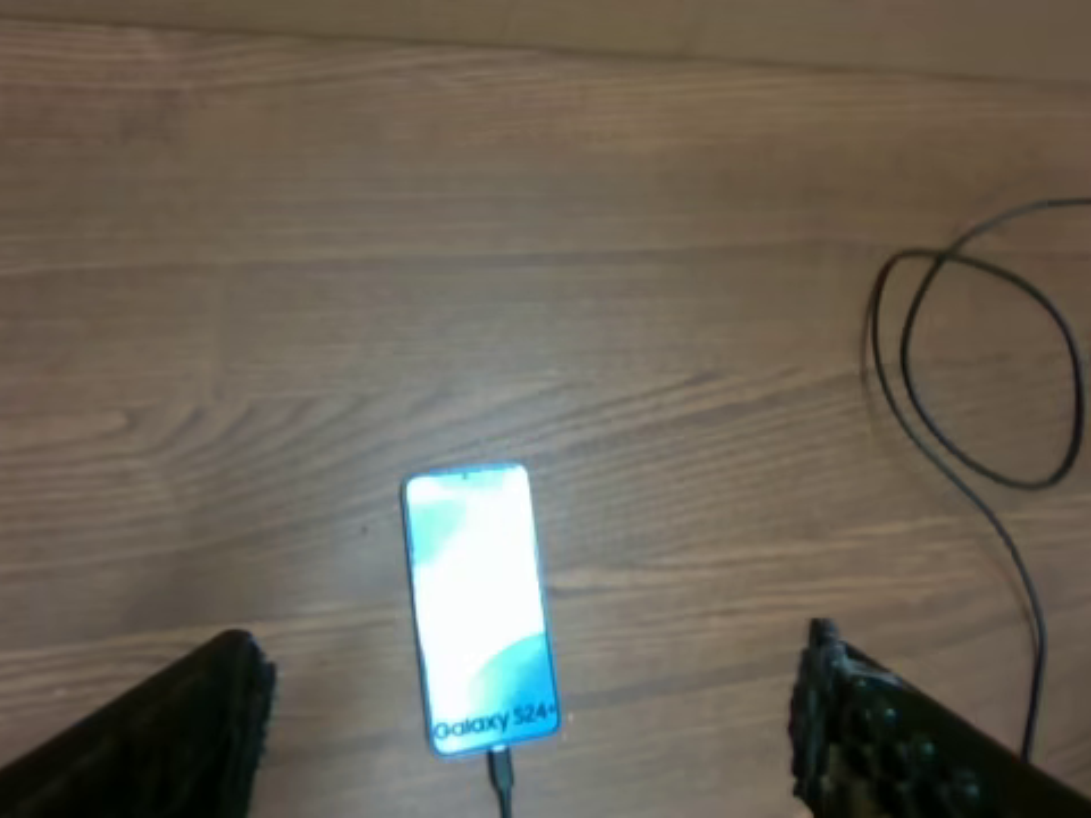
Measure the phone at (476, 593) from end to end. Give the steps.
Actual size ≈ 15.8 cm
Opposite edges: (460, 469), (497, 746)
Size in pixels = √((497 − 460)² + (746 − 469)²) = 279 px
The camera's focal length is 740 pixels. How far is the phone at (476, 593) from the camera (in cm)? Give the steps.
Depth = focal length × actual size ÷ size in pixels = 740 × 15.8 ÷ 279 = 41.9 cm
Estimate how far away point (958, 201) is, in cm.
61.5
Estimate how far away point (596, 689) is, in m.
0.44
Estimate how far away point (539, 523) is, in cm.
45.8
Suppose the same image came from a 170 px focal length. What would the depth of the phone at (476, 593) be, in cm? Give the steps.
Depth = focal length × actual size ÷ size in pixels = 170 × 15.8 ÷ 279 = 9.6 cm
